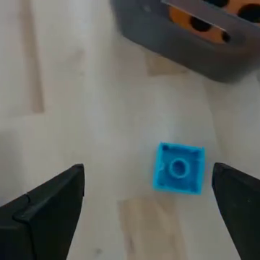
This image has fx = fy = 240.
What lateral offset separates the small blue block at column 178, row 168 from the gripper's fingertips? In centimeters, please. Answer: right 2.4
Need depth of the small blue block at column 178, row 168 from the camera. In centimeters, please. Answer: 16.1
